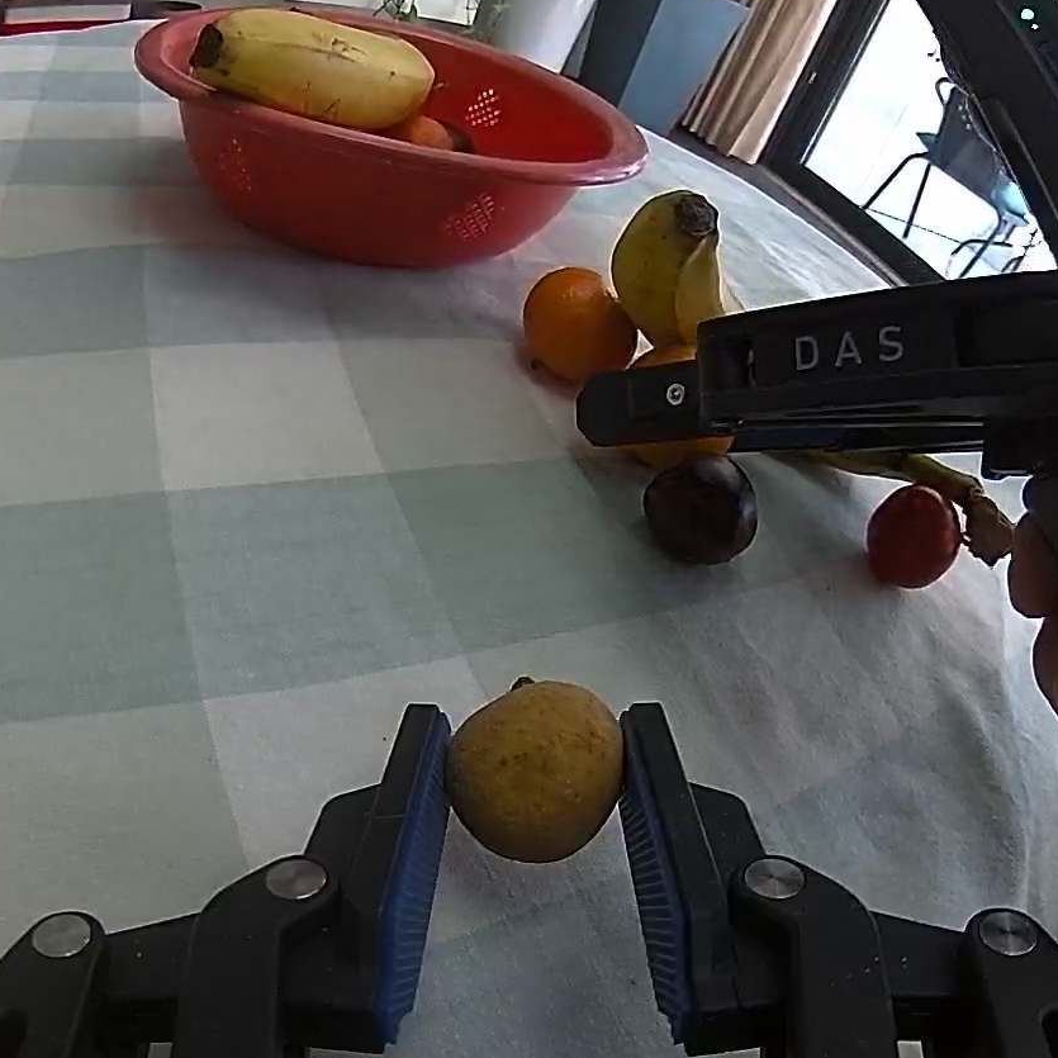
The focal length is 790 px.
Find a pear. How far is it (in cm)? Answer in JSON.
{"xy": [537, 771], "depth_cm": 10.7}
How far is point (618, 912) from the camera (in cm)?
13.0
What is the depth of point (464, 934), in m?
0.119
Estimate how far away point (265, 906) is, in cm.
7.2
